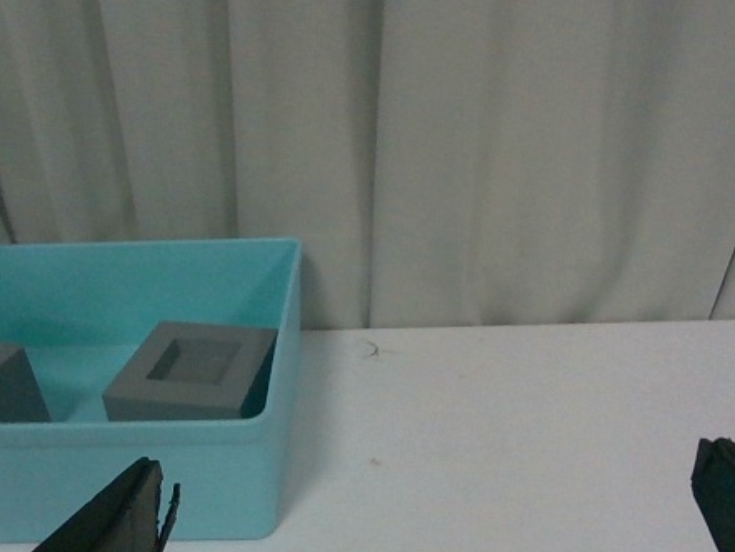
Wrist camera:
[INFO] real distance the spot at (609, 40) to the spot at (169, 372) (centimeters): 39.6
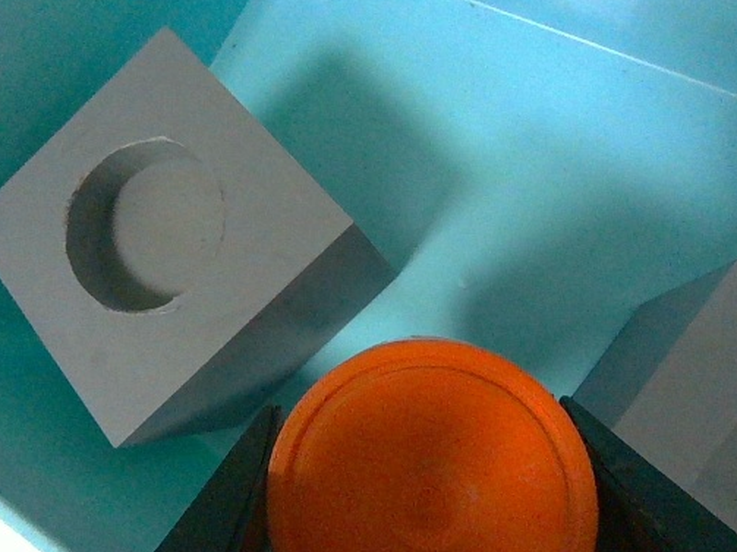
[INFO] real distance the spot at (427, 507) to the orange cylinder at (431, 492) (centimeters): 0.2
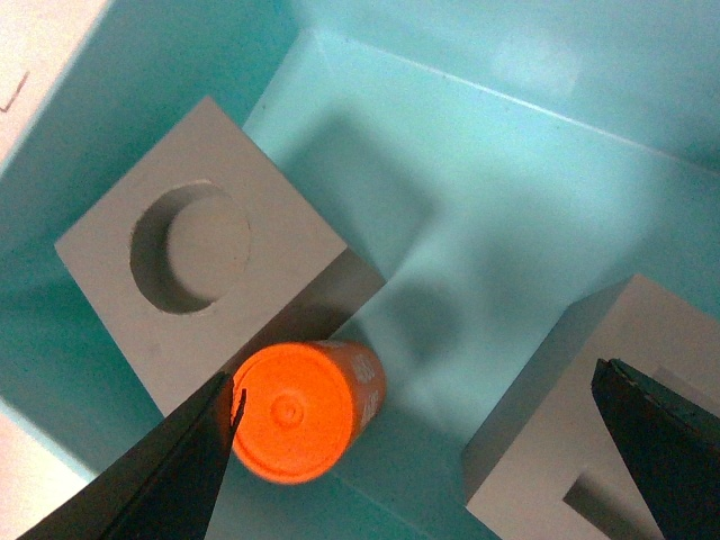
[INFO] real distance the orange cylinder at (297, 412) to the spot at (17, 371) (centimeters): 11.0
